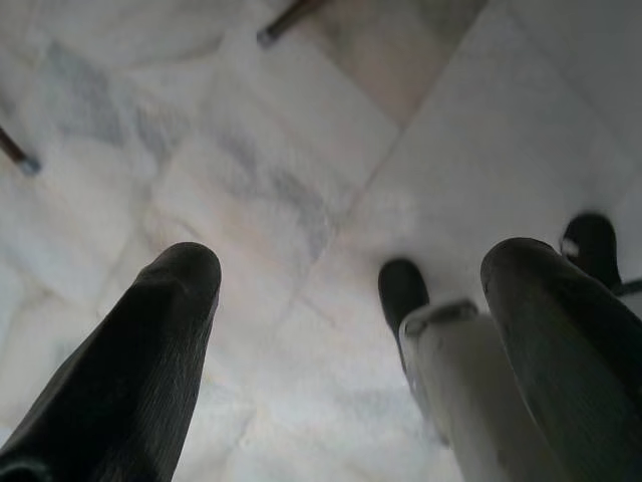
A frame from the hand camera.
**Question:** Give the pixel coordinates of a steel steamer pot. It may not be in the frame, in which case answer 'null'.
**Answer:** null

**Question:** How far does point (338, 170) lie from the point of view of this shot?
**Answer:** 0.590 m

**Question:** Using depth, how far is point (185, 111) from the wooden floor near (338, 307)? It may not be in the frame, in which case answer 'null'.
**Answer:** null

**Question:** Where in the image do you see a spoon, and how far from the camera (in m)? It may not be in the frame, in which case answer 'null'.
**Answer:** null

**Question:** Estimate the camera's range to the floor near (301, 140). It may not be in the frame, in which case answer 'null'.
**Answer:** 0.591 m

